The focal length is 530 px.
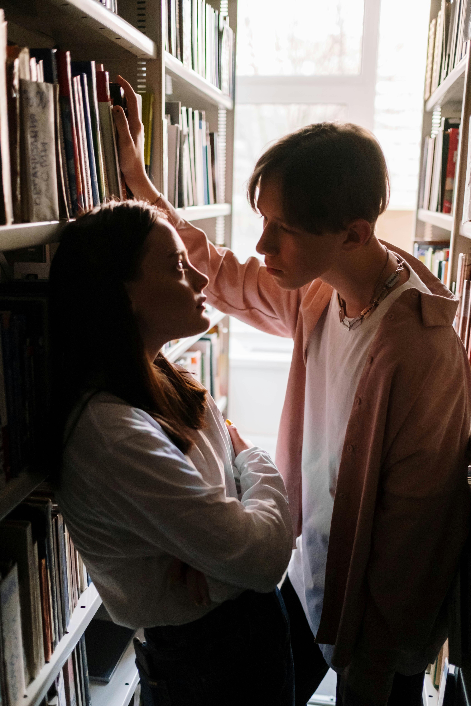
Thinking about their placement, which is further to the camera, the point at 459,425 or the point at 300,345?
the point at 300,345

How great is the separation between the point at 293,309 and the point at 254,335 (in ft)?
7.52

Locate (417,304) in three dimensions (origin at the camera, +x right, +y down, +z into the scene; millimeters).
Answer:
(341, -92, 1002)

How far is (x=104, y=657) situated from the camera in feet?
4.79

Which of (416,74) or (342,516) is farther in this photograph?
(416,74)

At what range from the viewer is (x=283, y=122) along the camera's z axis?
3.25 metres

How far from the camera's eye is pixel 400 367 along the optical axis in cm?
96

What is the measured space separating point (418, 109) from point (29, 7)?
2.67 m

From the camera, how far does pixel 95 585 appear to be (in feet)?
3.02

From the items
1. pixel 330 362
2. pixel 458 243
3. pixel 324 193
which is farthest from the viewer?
pixel 458 243

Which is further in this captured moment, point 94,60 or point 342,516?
point 94,60

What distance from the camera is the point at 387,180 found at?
107 centimetres

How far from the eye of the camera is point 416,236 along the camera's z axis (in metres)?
2.61

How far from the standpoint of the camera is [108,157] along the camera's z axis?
1.11 m

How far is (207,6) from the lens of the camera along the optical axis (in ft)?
6.23

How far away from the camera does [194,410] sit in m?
1.02

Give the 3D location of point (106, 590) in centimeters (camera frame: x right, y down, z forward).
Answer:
(-21, 39, 89)

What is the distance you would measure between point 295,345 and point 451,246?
25.7 inches

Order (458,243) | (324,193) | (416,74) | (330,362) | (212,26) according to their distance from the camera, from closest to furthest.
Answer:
(324,193) < (330,362) < (458,243) < (212,26) < (416,74)

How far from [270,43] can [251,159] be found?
657 mm

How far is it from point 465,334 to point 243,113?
2.33m

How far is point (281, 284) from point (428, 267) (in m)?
1.41

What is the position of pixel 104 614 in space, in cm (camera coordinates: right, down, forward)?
(-38, 76, 156)
